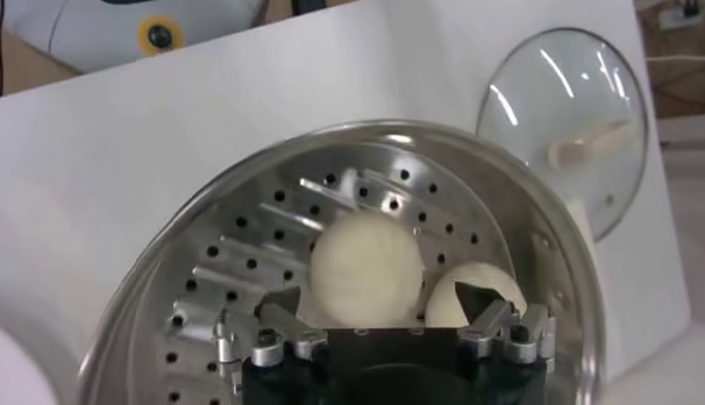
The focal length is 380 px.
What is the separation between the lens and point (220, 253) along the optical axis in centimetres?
24.0

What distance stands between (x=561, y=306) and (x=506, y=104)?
286 mm

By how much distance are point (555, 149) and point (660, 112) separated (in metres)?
1.133

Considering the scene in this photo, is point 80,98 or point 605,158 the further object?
point 605,158

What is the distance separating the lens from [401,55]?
1.395ft

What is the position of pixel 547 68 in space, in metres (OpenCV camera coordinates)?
(0.251, -0.173, 0.485)

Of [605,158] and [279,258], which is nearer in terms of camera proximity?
[279,258]

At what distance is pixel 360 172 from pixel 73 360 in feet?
1.027

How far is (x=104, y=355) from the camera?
0.179m

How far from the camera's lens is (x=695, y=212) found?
2.971ft

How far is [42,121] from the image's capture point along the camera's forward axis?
327mm

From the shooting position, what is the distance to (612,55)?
509 mm

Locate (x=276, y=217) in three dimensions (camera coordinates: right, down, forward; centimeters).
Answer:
(-4.9, 0.9, 25.0)

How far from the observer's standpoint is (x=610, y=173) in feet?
1.736

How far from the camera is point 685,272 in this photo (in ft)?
2.402

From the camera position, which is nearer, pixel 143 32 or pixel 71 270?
pixel 71 270

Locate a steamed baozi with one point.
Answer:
[364, 269]

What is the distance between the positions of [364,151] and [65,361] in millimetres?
328
